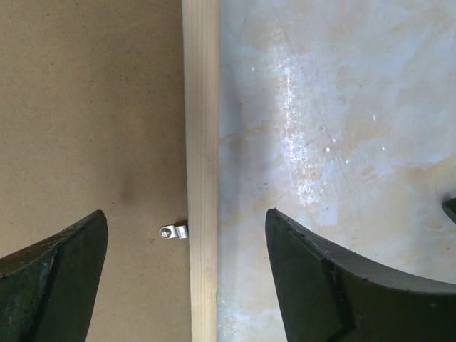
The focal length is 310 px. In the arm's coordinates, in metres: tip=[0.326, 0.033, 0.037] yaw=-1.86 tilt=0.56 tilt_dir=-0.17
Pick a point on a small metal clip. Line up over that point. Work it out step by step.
Small metal clip: pixel (170, 231)
Going straight down, the gripper lands at: (187, 208)
Error right in the image ≈ -0.011 m
Error up in the image ≈ -0.019 m
Image right, in the arm's axes = (cos(yaw), sin(yaw)) = (cos(-1.86), sin(-1.86)) = (-0.285, -0.958)
Image up, in the arm's axes = (-sin(yaw), cos(yaw)) = (0.958, -0.285)
Move = error right · image right + error up · image up = -0.011 · (-0.285, -0.958) + (-0.019) · (0.958, -0.285) = (-0.015, 0.016) m
Goal = tip + move = (0.326, 0.033) + (-0.015, 0.016) = (0.311, 0.049) m
Length of the move = √((-0.015)² + 0.016²) = 0.022 m
Already lined up (within 0.02 m)? 0.022 ≥ 0.02, so no
